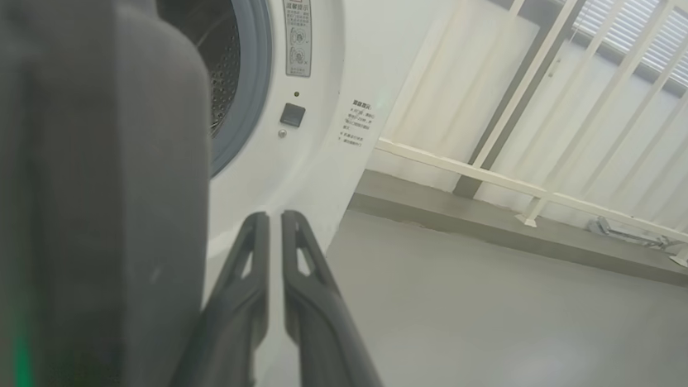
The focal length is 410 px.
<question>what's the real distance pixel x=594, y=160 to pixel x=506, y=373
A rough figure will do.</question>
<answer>51 in</answer>
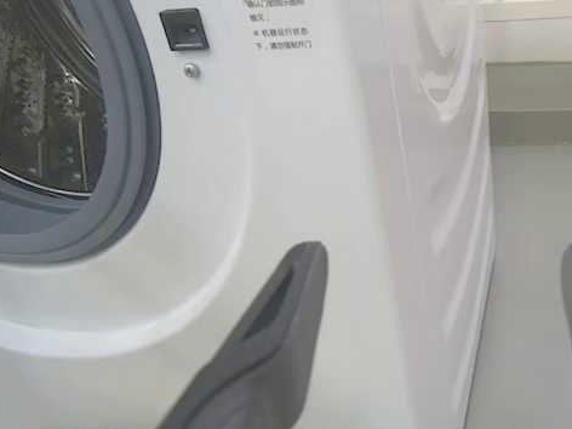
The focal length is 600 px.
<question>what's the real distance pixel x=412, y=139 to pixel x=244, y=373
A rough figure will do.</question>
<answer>13 in</answer>
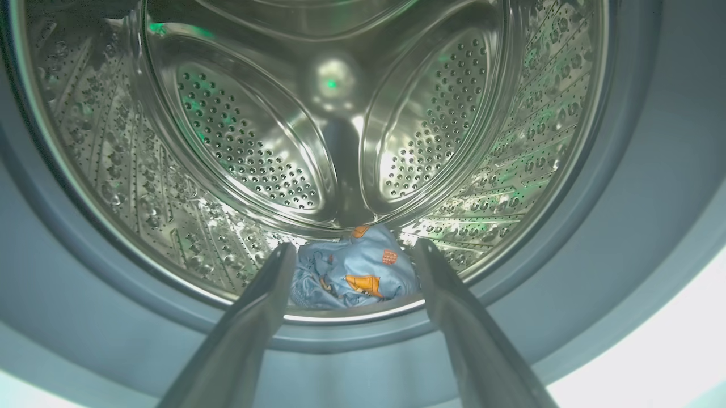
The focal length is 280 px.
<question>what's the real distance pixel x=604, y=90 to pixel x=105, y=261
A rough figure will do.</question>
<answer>11 in</answer>
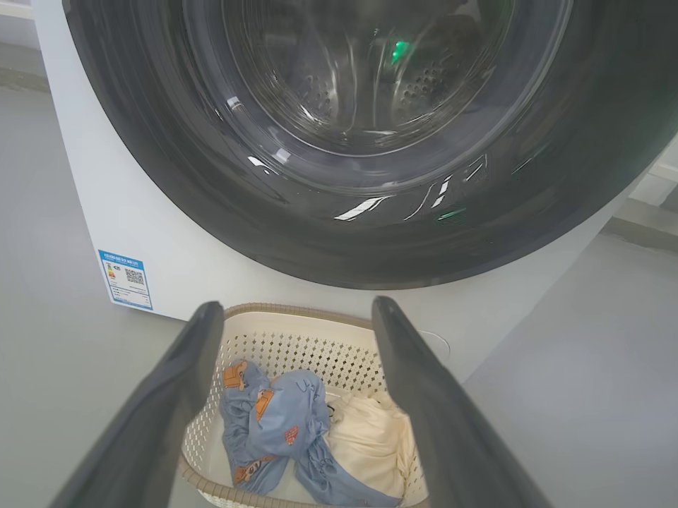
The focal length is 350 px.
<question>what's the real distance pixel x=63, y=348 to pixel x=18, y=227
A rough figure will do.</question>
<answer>14 in</answer>
